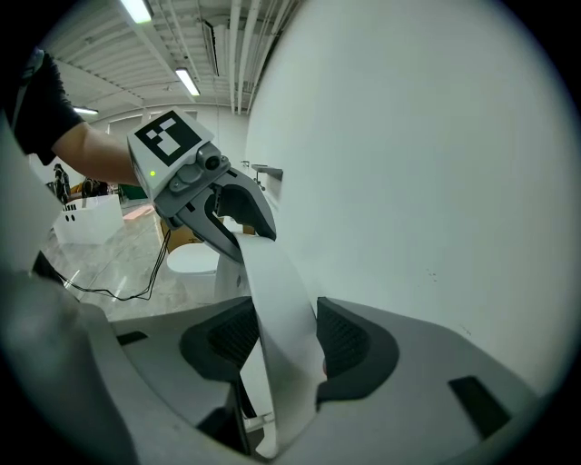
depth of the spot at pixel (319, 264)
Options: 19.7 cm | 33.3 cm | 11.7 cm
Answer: 33.3 cm
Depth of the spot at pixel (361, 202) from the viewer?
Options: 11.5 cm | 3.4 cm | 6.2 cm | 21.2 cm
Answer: 21.2 cm
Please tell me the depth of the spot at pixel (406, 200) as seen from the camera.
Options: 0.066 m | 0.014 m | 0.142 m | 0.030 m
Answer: 0.142 m
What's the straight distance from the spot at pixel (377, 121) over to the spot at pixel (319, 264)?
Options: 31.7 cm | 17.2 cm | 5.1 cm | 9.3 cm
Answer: 31.7 cm
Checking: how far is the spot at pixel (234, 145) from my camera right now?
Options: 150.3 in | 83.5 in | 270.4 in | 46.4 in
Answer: 150.3 in
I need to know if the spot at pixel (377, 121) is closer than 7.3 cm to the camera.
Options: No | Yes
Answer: No
